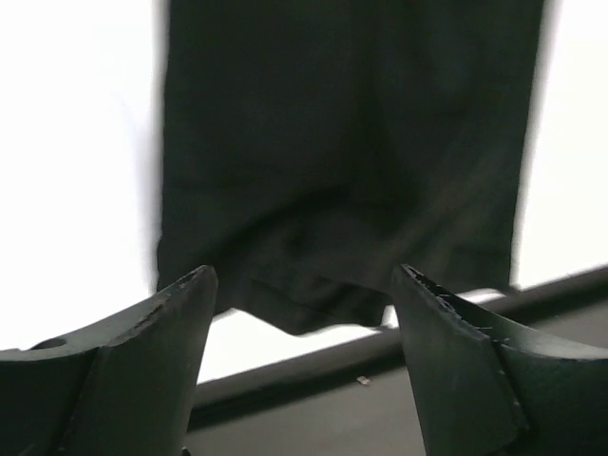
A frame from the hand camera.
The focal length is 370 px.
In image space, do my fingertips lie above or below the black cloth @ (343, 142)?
Below
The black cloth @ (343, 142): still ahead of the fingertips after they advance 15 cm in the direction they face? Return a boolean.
False
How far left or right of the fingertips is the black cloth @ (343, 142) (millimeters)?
25 mm right
